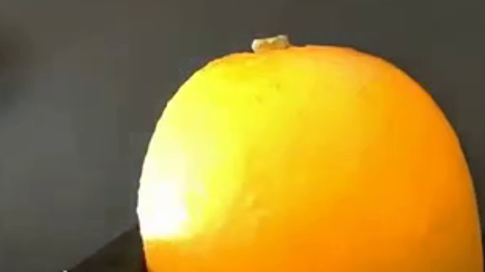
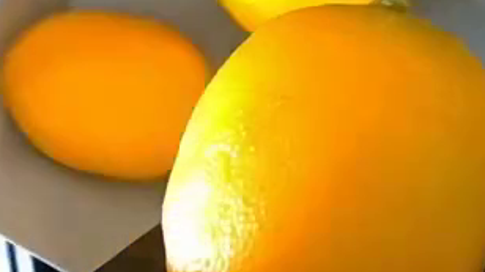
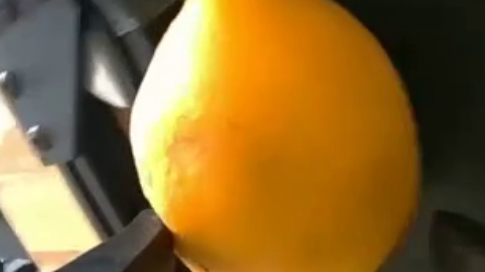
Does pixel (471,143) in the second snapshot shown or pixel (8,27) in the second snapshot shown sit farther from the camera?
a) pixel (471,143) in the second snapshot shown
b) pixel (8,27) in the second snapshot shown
b
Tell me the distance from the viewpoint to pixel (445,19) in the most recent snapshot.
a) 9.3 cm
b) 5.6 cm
a
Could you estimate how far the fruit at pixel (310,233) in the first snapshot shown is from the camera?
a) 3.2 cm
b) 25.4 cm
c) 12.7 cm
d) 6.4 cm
d
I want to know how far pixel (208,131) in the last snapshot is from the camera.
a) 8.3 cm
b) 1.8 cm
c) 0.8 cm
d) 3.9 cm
a
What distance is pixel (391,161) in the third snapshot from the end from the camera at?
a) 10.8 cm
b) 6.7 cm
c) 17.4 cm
b
